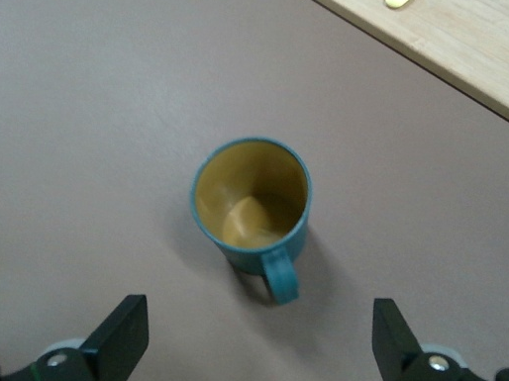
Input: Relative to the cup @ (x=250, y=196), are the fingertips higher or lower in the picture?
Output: In the picture, the fingertips appear lower than the cup @ (x=250, y=196).
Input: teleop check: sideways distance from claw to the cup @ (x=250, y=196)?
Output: That's 2.2 centimetres to the left.
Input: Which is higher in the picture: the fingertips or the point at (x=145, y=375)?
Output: In the picture, the fingertips appear higher than the point at (x=145, y=375).
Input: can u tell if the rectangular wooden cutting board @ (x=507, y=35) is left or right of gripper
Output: I'd say right.
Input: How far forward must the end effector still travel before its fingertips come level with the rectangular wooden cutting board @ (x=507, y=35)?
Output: That'd be 26.7 centimetres.
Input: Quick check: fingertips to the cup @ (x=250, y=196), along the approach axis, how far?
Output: I'd say 19.1 centimetres.
